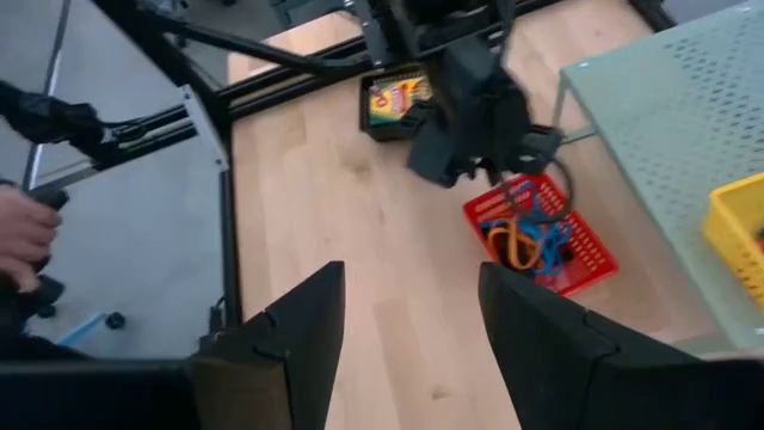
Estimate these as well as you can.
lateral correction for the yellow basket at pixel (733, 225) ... right
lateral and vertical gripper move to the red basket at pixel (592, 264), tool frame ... right 240 mm; down 162 mm
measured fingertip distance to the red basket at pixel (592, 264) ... 426 mm
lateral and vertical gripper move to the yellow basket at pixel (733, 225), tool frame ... right 247 mm; down 51 mm
